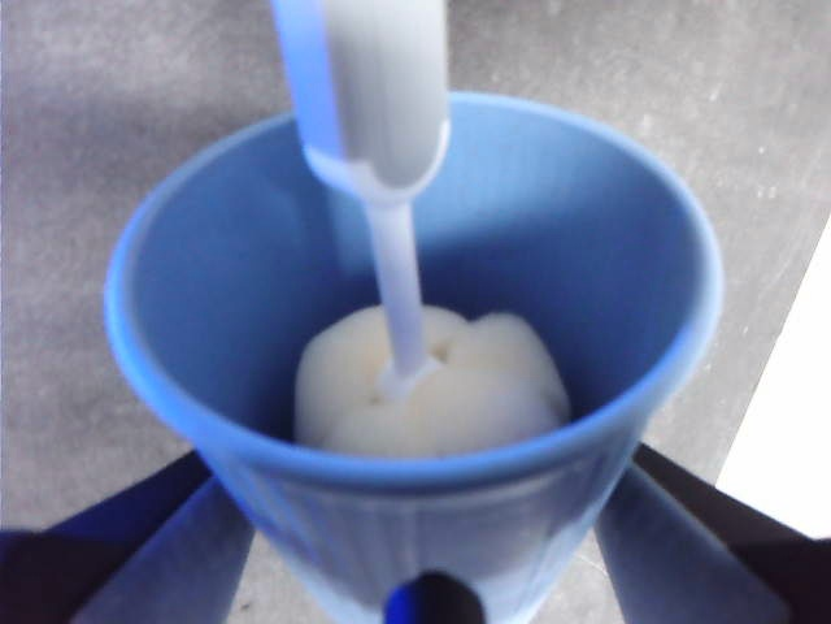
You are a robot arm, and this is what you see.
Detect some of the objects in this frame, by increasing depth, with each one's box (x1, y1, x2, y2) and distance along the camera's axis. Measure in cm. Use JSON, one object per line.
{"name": "white plastic utensil", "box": [271, 0, 449, 399], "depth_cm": 6.9}
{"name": "white cotton ball", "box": [295, 307, 570, 458], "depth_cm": 10.6}

